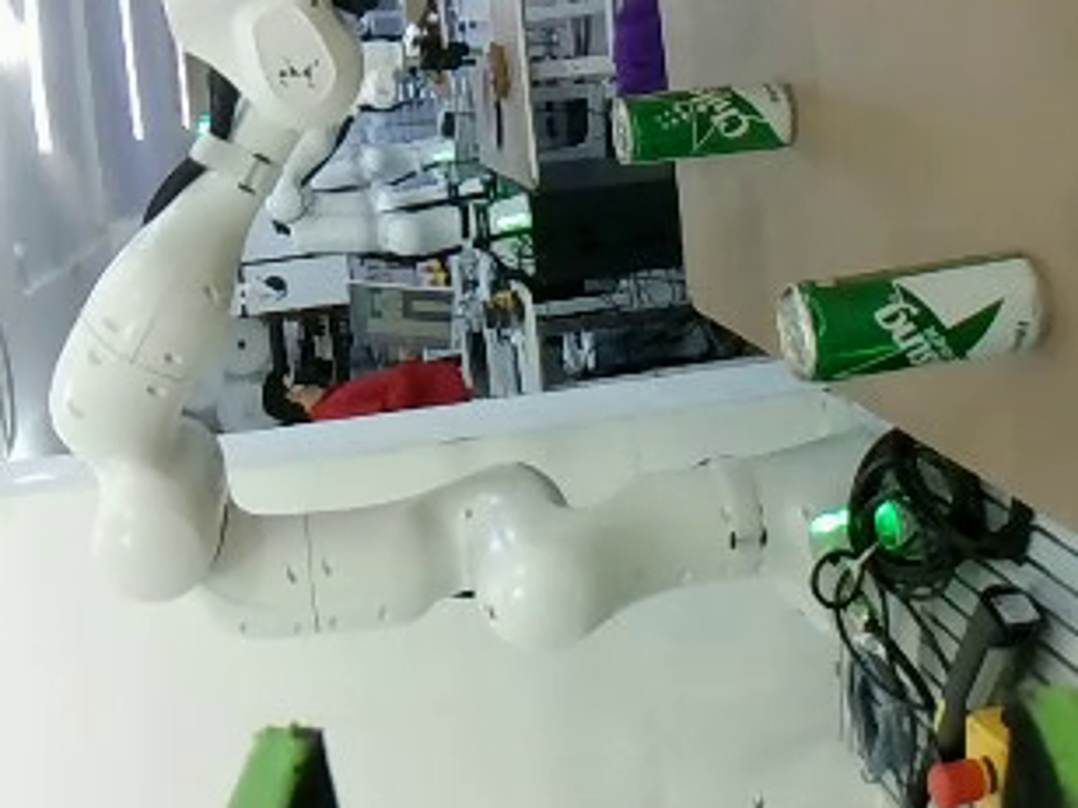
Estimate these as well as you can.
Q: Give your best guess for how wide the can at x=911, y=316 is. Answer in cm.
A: 4.9 cm
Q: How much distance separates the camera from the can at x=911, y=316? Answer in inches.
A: 24.2 in
